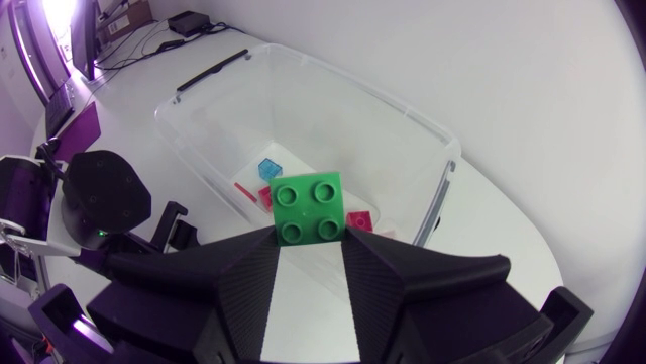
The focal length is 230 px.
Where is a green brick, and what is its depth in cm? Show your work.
Location: (309, 206)
Opposite edges: (273, 212), (344, 205)
Size in pixels = √((344 - 273)² + (212 - 205)²) = 71 px
Actual size ≈ 3.2 cm
Distance from the camera = focal length · actual size / size in pixels = 230 · 3.2 / 71 = 10.4 cm
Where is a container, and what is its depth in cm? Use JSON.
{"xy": [404, 106], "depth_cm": 22.3}
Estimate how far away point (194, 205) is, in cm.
33.1
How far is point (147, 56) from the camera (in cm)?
61.0
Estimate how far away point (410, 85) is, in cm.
43.7
